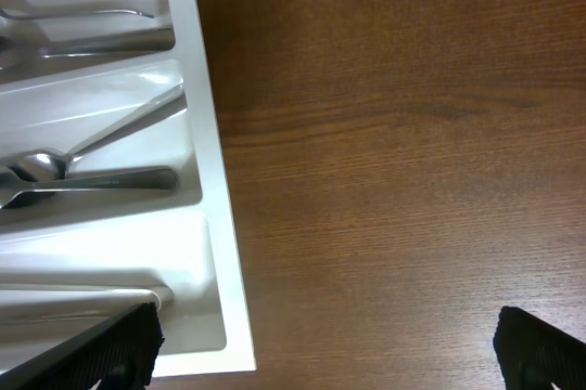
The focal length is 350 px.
Sideways adjustment for the spoon at column 5, row 184?
Options: 27.4 cm right | 27.4 cm left

27.4 cm left

Going 37 cm along the direction the fingers point: short of the spoon at column 5, row 184 still?
Options: No | Yes

No

